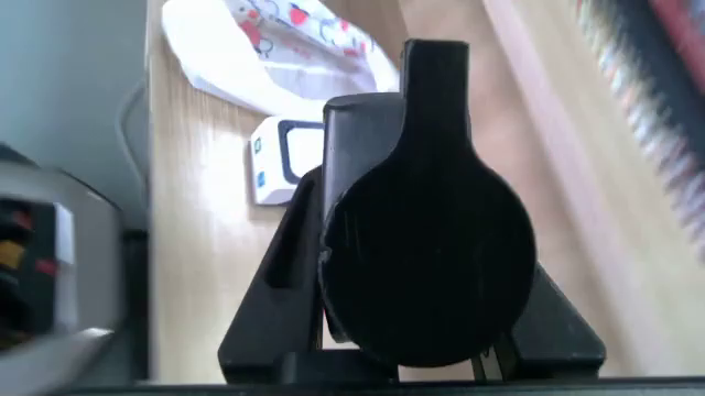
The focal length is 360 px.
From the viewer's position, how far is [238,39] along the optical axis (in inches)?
15.74

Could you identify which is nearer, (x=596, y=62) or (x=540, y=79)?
(x=540, y=79)

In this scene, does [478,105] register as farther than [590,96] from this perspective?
Yes

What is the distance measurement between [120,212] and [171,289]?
0.774 metres

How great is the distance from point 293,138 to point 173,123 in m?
0.138

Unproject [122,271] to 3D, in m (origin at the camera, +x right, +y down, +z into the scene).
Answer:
(-0.600, 0.195, 0.935)

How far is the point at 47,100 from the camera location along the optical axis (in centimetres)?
99.1

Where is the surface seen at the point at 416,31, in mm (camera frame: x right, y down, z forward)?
(133, -342, 744)

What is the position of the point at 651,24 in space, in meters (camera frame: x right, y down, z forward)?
(0.418, -0.241, 0.504)

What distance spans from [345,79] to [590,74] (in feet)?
1.122

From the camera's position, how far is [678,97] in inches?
18.77

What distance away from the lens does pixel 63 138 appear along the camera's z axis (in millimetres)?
977

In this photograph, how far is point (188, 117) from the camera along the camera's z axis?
0.426 m

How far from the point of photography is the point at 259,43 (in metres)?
0.527

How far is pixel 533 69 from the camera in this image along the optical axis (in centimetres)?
35.9

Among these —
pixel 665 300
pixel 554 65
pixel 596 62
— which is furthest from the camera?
pixel 596 62

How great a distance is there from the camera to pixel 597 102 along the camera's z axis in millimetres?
412

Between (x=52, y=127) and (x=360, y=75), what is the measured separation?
0.910 m

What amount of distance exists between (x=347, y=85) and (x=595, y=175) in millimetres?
386

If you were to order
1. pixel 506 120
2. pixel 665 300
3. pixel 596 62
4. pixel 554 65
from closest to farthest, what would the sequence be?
1. pixel 665 300
2. pixel 554 65
3. pixel 596 62
4. pixel 506 120

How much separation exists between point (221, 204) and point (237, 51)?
17.4 cm

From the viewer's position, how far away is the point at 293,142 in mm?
421

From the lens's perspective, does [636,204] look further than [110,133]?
No
